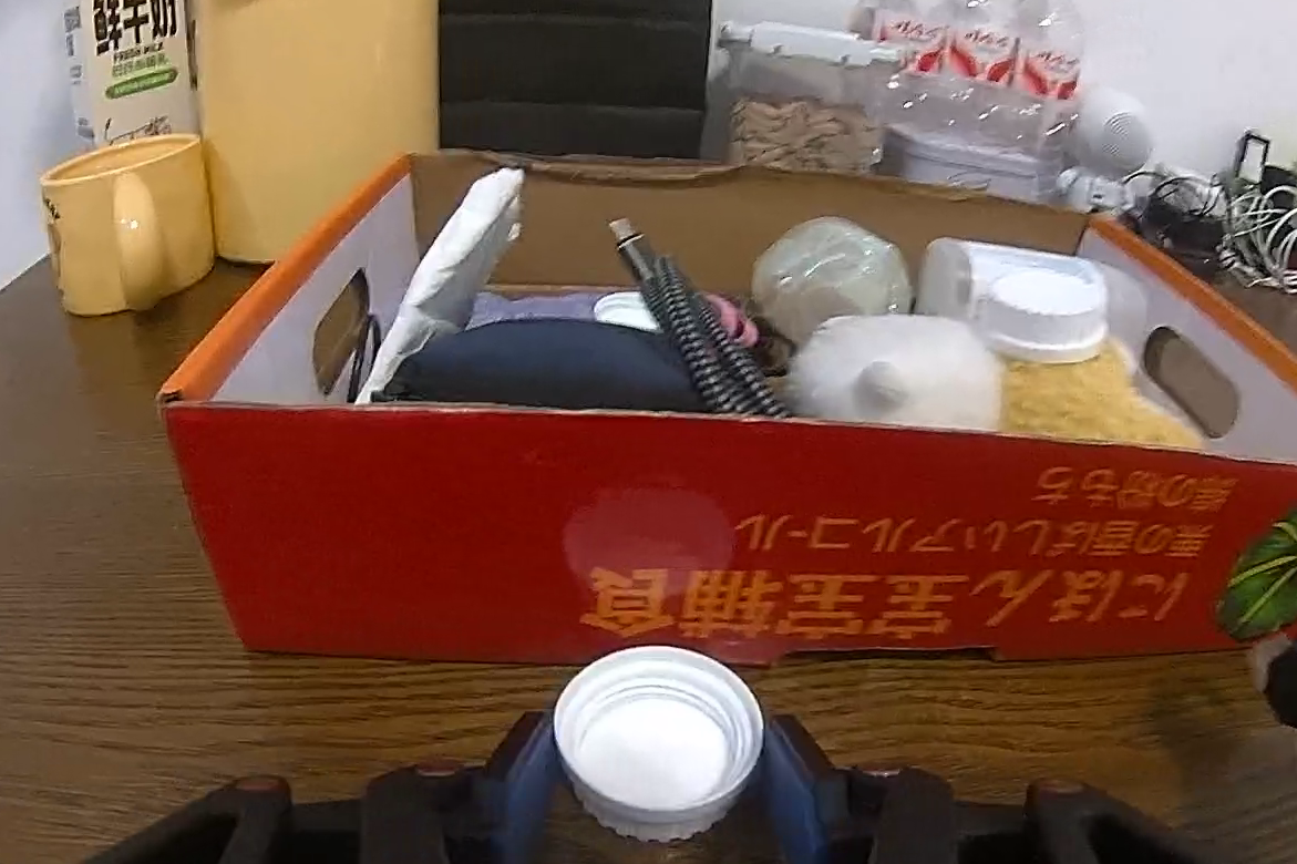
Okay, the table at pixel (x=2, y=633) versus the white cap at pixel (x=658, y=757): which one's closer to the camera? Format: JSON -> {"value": "white cap"}
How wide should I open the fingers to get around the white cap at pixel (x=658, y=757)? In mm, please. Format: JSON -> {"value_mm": 38}
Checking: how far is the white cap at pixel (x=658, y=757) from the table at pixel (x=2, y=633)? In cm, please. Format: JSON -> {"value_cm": 19.0}
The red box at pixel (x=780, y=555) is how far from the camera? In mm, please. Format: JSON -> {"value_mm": 169}
